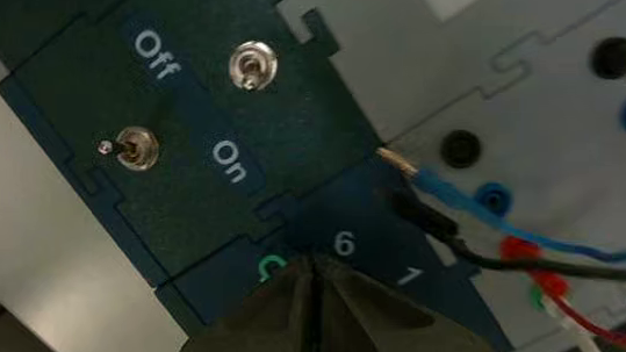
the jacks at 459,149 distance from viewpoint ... 7in
